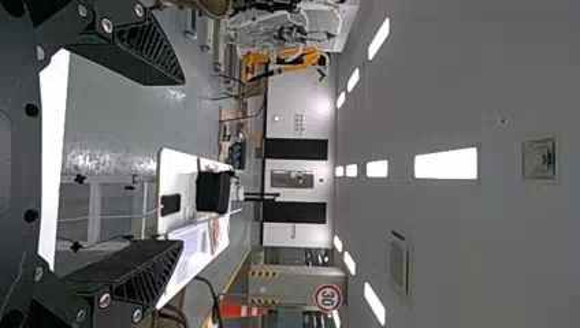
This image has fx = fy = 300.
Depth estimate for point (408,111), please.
about 393 cm
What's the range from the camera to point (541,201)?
about 181 cm
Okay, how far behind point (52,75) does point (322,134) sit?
about 837 cm
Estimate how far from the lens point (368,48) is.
about 588 cm
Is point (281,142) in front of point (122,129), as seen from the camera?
no
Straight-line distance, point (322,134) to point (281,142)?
about 125 cm
